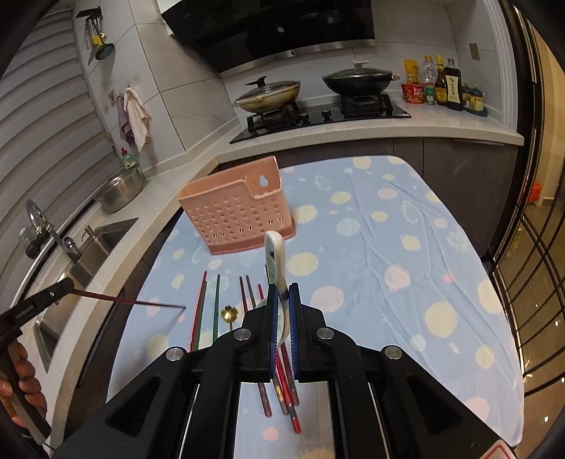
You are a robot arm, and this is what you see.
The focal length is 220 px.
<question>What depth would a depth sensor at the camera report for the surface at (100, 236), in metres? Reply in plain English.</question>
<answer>0.670 m from the camera.</answer>
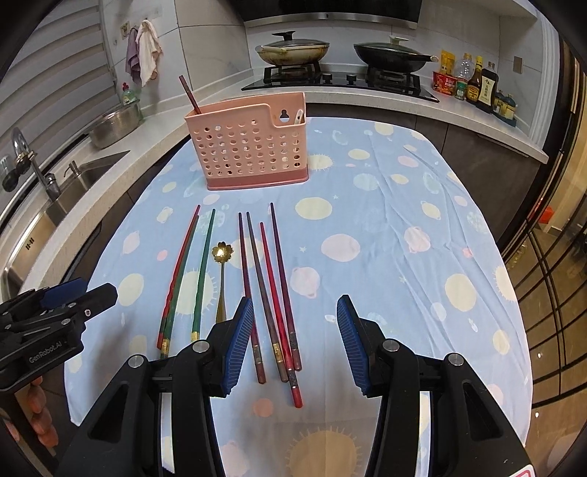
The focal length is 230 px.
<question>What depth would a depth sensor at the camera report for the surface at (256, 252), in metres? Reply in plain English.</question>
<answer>0.286 m from the camera.</answer>
